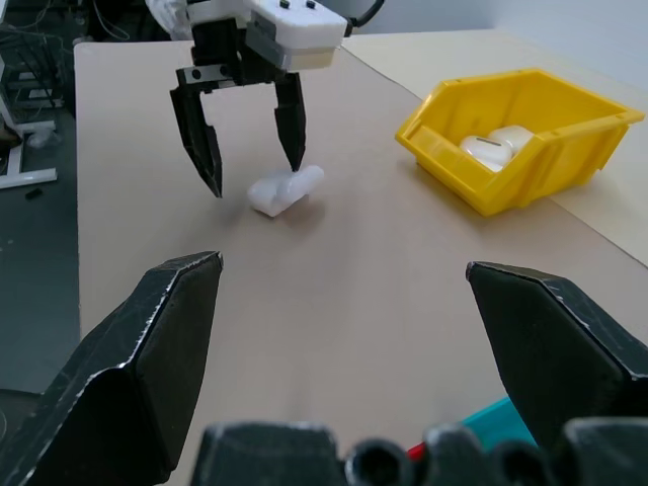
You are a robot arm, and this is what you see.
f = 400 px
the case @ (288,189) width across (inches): 1
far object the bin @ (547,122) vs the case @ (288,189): bin
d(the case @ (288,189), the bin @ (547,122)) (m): 0.28
